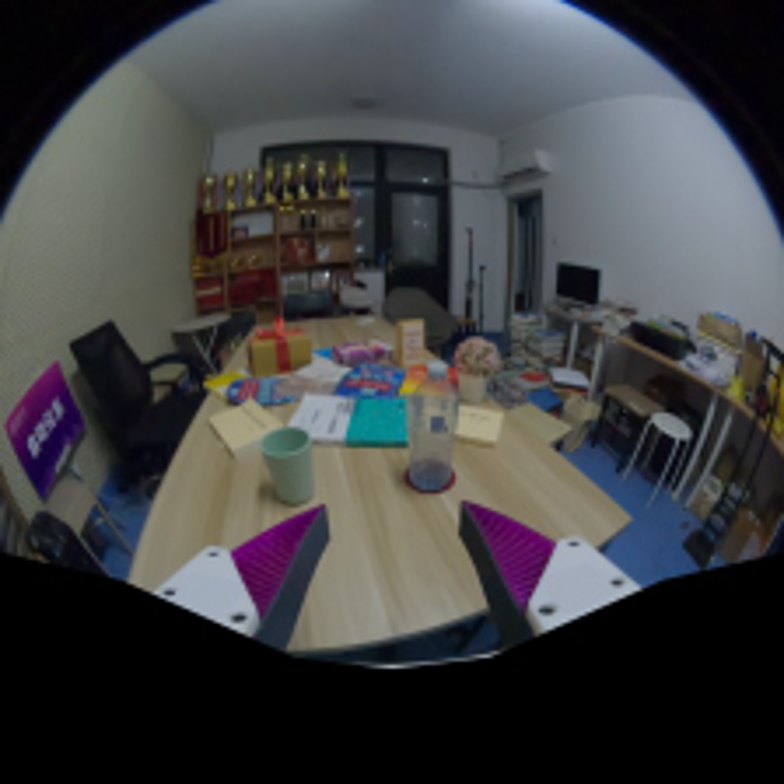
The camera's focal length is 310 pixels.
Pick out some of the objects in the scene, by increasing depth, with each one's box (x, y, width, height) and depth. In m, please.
- clear plastic bottle: [406, 360, 52, 134]; 0.435 m
- green cup: [262, 427, 53, 77]; 0.484 m
- teal notebook: [346, 399, 60, 49]; 0.669 m
- yellow gift box: [248, 318, 64, 60]; 0.910 m
- black office chair: [284, 290, 48, 28]; 2.383 m
- black computer monitor: [556, 262, 46, 42]; 2.411 m
- gold trophy: [200, 175, 17, 39]; 2.420 m
- black office chair: [382, 287, 76, 67]; 3.067 m

